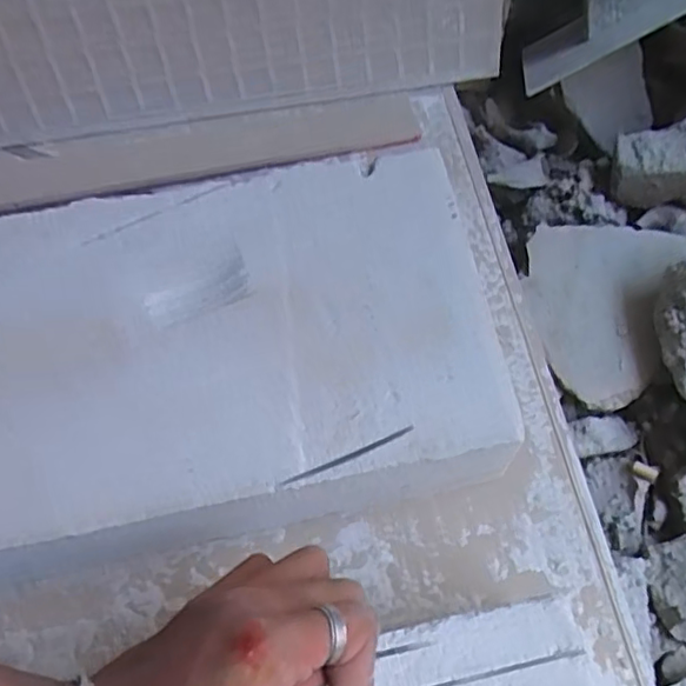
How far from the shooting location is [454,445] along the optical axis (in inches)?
13.58

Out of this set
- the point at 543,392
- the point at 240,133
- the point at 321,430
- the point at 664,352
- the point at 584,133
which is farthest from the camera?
the point at 584,133

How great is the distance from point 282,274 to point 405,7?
0.821ft

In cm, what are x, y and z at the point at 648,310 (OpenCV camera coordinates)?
(23.4, -2.5, 51.4)

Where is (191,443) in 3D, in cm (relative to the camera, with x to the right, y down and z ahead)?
(-7.6, 5.1, 35.4)

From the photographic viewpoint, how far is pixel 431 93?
1.809 feet

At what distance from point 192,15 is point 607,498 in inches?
18.37

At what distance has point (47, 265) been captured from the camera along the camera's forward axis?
40.4 cm

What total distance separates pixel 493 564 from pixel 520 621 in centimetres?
8.2

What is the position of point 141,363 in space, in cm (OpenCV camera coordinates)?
(-10.7, 1.2, 37.9)

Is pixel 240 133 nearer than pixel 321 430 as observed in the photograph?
No

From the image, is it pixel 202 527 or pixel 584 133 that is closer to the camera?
pixel 202 527

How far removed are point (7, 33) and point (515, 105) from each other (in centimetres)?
42.9

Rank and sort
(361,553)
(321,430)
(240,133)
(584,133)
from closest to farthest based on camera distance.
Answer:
(321,430) < (361,553) < (240,133) < (584,133)

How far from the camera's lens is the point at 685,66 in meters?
0.63

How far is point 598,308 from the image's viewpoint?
530mm

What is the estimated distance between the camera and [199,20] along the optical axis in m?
0.50

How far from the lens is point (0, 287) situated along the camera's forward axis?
0.40 m

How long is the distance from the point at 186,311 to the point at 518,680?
254 mm

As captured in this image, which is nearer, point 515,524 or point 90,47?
point 515,524

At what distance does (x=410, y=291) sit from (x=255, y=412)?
108mm

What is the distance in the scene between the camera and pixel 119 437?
0.36 meters

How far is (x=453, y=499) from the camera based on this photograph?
0.40 m
